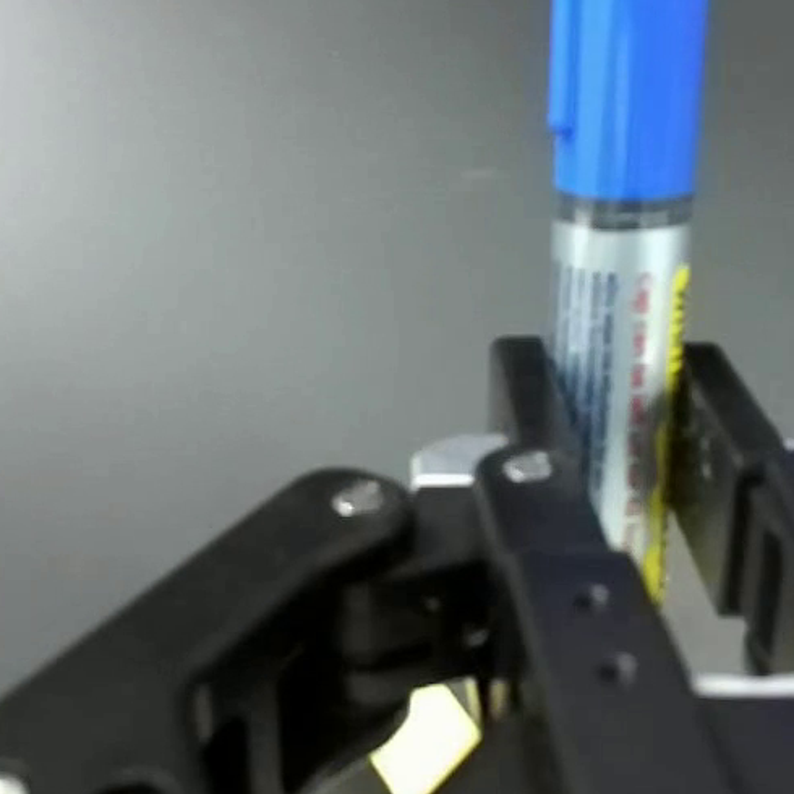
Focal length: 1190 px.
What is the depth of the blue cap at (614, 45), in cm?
14.3
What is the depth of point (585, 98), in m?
0.145
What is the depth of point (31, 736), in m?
0.088
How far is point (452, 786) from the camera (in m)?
0.087
